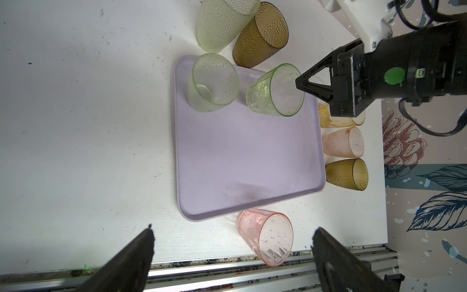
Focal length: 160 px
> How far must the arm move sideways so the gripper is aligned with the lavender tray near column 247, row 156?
Laterally, the lavender tray lies away from the gripper tips by 34 mm to the right.
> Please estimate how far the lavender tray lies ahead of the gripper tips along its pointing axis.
Looking down the gripper's axis, the fingertips are behind the lavender tray by 228 mm.
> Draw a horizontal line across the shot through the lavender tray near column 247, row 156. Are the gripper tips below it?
Yes.
